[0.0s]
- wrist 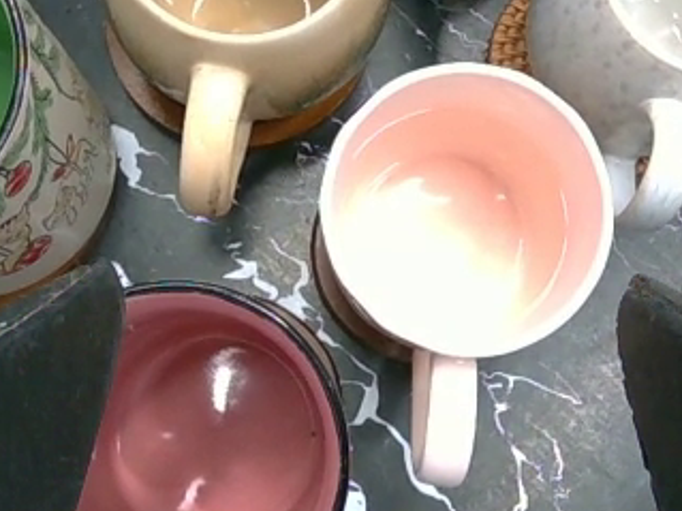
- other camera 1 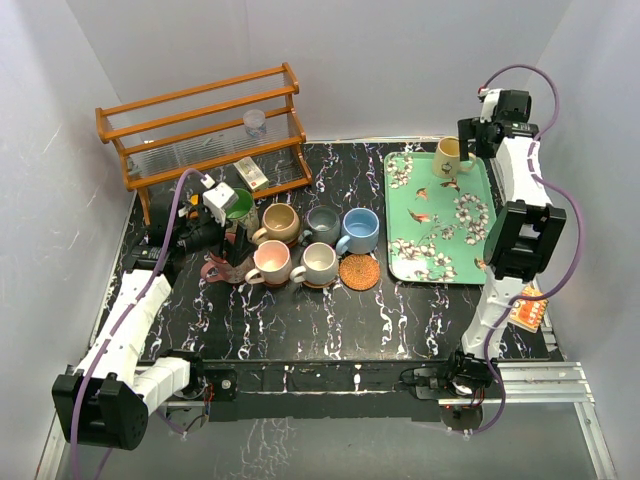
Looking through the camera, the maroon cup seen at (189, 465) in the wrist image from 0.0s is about 31.8 centimeters away.
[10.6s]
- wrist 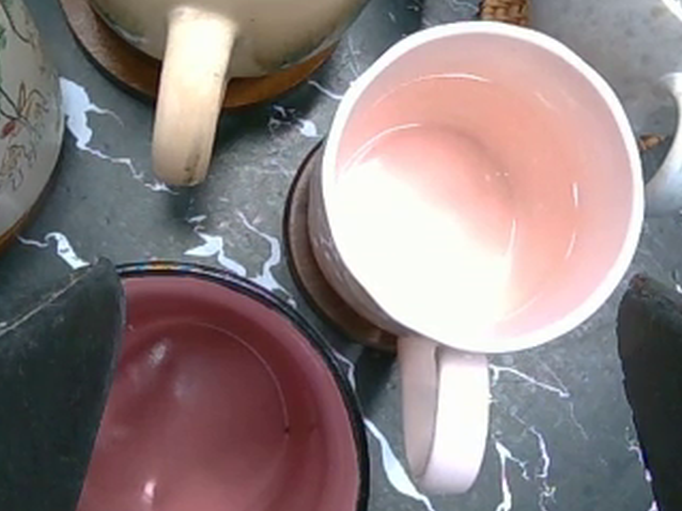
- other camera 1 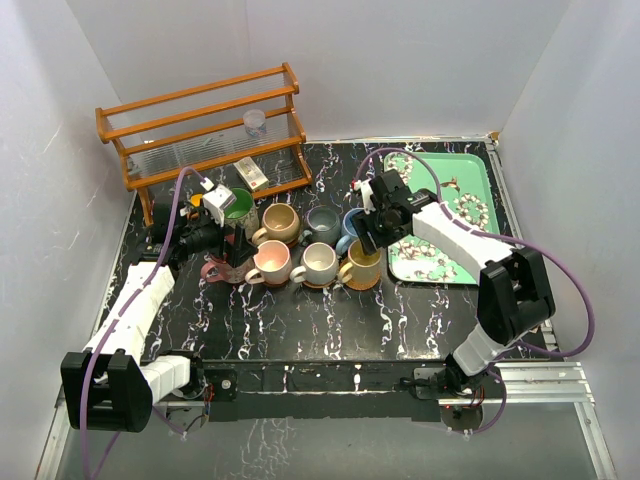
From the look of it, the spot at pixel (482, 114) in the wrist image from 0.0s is 27.5 centimeters from the camera.
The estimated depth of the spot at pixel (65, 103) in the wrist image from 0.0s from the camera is 25.7 centimeters.
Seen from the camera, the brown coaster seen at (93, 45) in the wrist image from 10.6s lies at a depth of 29.4 centimeters.
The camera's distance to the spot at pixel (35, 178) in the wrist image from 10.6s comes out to 26.7 centimeters.
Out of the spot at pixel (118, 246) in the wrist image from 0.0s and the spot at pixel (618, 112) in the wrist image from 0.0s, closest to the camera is the spot at pixel (618, 112) in the wrist image from 0.0s.
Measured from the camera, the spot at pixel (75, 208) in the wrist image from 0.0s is 29.1 centimeters away.
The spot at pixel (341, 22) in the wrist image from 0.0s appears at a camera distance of 26.1 centimeters.
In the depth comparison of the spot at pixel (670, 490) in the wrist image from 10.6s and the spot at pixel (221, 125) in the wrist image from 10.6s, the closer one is the spot at pixel (670, 490) in the wrist image from 10.6s.
